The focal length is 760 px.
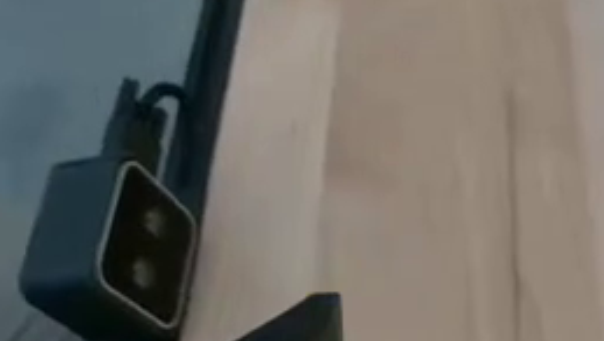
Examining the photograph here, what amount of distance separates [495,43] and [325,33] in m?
0.072

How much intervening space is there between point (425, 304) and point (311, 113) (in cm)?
9.5

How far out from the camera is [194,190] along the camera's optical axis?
0.293 m

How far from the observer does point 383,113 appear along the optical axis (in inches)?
11.35

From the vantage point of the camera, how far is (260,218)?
27.8cm

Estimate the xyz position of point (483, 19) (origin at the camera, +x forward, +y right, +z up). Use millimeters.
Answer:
(300, 75, 61)

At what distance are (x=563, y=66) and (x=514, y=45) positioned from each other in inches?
0.87

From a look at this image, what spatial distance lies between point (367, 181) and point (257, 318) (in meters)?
0.062

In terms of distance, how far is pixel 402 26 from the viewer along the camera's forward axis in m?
0.310

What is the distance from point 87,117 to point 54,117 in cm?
6.9

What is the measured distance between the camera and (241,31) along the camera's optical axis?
0.335 meters

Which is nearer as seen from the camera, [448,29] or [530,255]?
[530,255]

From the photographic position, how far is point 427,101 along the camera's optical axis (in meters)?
0.285

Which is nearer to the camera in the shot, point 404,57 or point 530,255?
point 530,255

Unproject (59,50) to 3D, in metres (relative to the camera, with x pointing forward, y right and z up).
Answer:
(1.612, -0.467, 0.237)

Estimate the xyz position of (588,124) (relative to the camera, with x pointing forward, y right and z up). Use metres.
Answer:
(0.259, 0.103, 0.017)

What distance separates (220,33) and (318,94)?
62 millimetres

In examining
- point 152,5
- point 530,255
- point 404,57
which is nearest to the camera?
point 530,255

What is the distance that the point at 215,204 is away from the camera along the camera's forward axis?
0.287 meters

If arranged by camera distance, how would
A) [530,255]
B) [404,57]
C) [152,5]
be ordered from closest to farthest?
[530,255], [404,57], [152,5]

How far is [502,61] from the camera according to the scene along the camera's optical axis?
285 mm

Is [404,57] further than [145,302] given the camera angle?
Yes

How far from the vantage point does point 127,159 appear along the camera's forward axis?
0.242m
